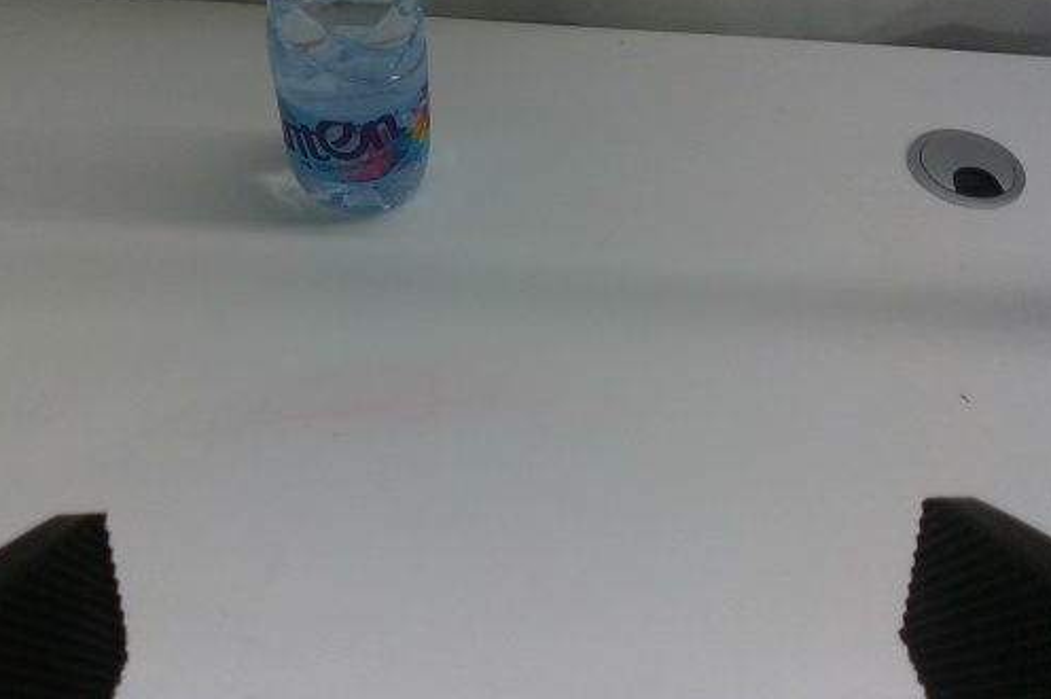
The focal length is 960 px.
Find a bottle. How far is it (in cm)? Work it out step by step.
Position in the image: (346, 13)
Endpoints: (273, 76), (425, 71)
Span in pixels = √((425 - 273)² + (76 - 71)²) = 152 px
Actual span ≈ 6.3 cm
Depth = focal length × actual span / span in pixels = 960 × 6.3 / 152 = 39.8 cm
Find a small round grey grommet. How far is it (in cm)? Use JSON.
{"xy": [963, 166], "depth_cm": 47.2}
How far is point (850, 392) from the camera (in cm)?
38.7
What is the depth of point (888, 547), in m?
0.346
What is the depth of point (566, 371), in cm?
39.0
